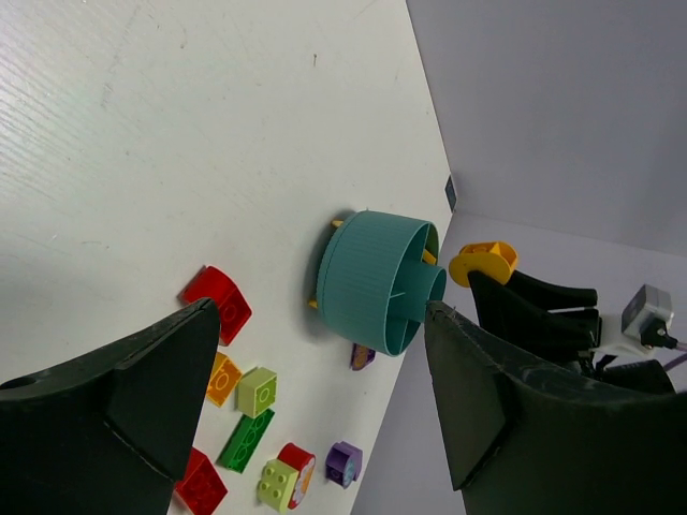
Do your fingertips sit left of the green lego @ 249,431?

no

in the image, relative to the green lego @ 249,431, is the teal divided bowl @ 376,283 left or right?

right

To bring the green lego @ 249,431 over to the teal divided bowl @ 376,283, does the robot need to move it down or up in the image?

up

